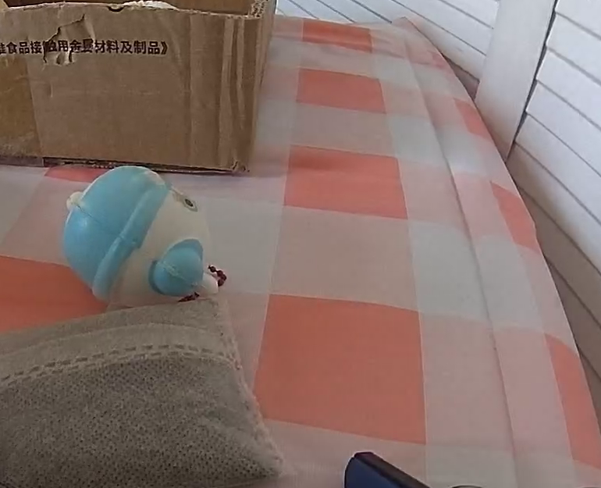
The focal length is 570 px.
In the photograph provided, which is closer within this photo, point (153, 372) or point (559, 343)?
point (153, 372)

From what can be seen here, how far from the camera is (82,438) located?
134mm

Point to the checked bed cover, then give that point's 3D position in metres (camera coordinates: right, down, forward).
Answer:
(350, 251), at (0.020, 0.003, 0.234)

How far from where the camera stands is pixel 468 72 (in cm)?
48.4

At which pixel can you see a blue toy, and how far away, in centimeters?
(136, 244), 17.1 centimeters

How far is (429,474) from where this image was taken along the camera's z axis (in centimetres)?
15.9

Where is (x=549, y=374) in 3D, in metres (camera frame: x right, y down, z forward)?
(0.095, 0.044, 0.199)

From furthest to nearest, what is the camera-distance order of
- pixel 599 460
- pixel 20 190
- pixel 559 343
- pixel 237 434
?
pixel 20 190 > pixel 559 343 > pixel 599 460 > pixel 237 434

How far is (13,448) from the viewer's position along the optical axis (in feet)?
0.427

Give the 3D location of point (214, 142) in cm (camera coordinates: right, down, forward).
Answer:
(-3.7, -4.5, 25.2)

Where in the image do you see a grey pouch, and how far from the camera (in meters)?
(114, 399), 0.143 meters

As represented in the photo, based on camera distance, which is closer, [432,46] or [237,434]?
[237,434]

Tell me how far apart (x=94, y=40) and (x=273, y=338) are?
14.0cm

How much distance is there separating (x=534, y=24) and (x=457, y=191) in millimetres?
162

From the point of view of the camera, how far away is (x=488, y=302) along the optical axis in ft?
0.734

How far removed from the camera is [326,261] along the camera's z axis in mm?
227

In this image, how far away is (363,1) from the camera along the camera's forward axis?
62.5 centimetres

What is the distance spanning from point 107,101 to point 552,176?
28.5 centimetres

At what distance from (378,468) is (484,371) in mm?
89

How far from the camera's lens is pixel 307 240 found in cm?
23.6
